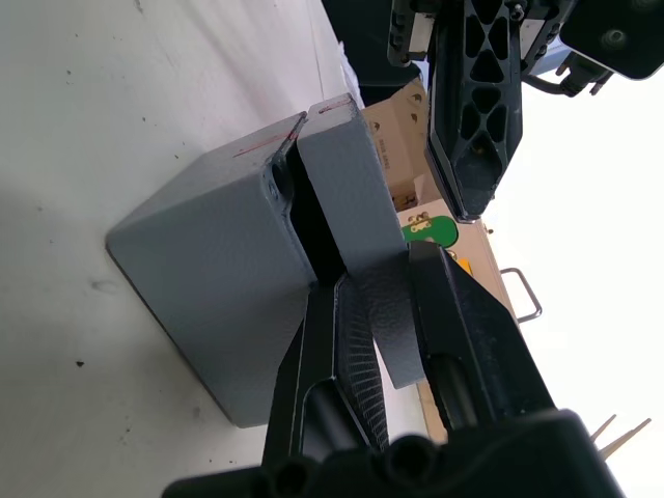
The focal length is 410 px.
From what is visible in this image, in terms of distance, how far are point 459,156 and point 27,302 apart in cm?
11.1

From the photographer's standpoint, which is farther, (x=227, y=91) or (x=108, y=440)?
(x=227, y=91)

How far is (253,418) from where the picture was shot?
0.378ft

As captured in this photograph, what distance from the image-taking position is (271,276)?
0.094m

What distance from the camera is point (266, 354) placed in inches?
4.12

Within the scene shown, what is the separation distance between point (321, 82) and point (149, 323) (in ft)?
1.385

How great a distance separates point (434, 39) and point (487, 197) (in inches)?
2.64

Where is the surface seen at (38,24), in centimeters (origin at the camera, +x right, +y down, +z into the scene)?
(-6.6, -5.0, 9.0)

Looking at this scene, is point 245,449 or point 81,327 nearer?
point 81,327

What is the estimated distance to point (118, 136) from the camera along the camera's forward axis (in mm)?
105

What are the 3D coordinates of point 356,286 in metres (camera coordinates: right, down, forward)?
(0.006, 0.010, 0.099)

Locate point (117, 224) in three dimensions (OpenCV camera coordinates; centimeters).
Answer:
(-5.1, -0.5, 9.6)

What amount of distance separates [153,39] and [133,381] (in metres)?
0.111

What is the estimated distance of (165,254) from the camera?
9.3cm

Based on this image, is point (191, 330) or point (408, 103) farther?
point (408, 103)

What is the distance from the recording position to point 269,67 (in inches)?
10.19

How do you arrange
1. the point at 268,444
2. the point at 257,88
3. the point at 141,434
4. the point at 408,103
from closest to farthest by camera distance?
1. the point at 268,444
2. the point at 141,434
3. the point at 257,88
4. the point at 408,103

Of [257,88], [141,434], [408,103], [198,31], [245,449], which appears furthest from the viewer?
[408,103]

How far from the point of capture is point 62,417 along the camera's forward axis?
0.234 feet

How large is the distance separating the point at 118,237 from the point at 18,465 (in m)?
0.046

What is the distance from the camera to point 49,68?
0.089 m

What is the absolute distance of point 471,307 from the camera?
0.069m

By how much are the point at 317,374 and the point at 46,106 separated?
0.081 m
